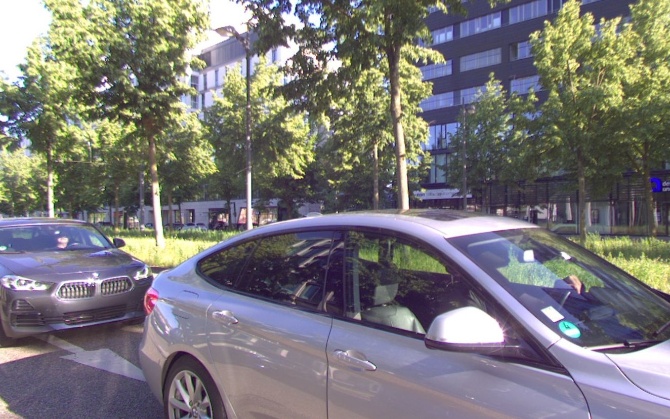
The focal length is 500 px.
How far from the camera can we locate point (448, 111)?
50.3 m

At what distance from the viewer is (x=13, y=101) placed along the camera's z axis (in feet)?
74.0

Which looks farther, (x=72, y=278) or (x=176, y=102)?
(x=176, y=102)

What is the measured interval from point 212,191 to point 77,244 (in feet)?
149

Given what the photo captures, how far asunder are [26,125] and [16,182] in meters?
49.6

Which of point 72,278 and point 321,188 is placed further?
point 321,188

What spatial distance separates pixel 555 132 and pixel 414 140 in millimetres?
10908

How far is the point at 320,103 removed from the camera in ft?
38.9

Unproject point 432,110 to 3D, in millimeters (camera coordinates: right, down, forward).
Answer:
(10164, -9975, 52073)

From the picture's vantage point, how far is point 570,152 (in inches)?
709

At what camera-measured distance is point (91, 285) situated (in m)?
6.21

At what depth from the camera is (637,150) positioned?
97.6 feet

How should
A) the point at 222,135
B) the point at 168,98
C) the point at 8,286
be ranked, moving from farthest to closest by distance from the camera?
the point at 222,135
the point at 168,98
the point at 8,286

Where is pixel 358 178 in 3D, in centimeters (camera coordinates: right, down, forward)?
(177, -222, 3724)

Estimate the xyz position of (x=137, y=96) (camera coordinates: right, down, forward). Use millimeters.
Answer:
(-5987, -3338, 15712)

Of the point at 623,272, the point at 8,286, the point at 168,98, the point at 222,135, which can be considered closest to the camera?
the point at 623,272

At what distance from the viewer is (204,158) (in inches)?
1657

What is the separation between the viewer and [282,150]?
32.0m

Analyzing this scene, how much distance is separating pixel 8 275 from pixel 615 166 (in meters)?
27.3

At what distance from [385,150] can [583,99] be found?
11.9 m

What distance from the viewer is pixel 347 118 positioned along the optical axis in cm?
2526

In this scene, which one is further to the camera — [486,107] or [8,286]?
[486,107]

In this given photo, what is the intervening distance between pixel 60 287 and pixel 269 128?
2467 centimetres
